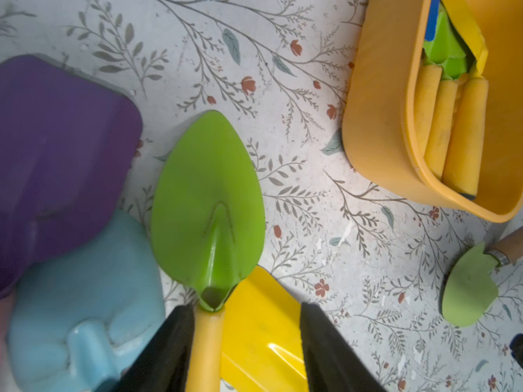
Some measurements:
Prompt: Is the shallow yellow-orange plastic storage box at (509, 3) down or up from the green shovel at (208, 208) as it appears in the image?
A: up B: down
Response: A

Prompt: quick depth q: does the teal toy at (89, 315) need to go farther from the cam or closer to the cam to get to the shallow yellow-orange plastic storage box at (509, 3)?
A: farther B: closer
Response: A

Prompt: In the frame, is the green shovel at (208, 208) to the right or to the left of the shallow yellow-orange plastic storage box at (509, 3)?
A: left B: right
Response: A

